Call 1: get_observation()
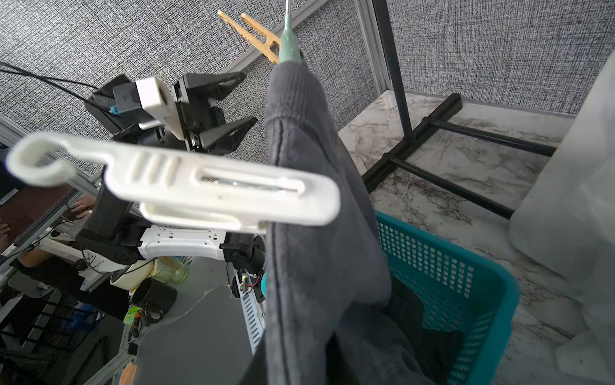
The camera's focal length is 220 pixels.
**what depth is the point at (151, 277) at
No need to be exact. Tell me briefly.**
That's 28in.

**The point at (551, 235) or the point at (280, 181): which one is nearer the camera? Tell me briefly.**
Looks like the point at (280, 181).

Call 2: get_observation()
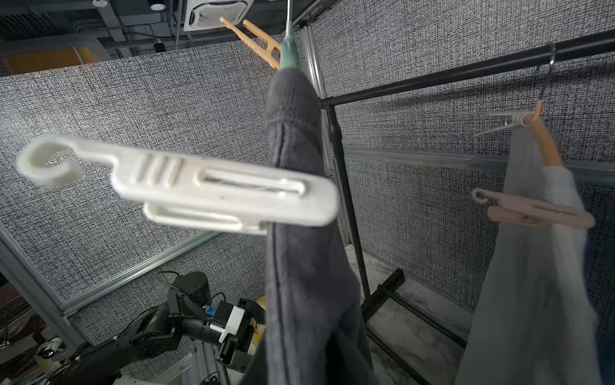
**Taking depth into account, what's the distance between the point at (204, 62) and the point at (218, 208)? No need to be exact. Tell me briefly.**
Roughly 31in.

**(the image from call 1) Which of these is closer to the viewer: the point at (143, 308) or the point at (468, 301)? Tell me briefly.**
The point at (468, 301), it seems.

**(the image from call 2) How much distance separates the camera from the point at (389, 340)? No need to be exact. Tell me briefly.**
It's 27in away.

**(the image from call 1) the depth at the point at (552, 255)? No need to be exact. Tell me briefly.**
Looks like 13in.

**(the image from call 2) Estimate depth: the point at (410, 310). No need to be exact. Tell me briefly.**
The point at (410, 310) sits about 29in away.

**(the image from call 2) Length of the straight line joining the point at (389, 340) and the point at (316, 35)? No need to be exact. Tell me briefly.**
Close to 40in.

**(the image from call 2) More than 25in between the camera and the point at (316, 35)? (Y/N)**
Y

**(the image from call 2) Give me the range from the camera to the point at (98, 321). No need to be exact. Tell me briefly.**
Around 26in.

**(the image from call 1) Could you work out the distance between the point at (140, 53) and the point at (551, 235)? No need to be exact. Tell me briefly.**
They're about 37in apart.

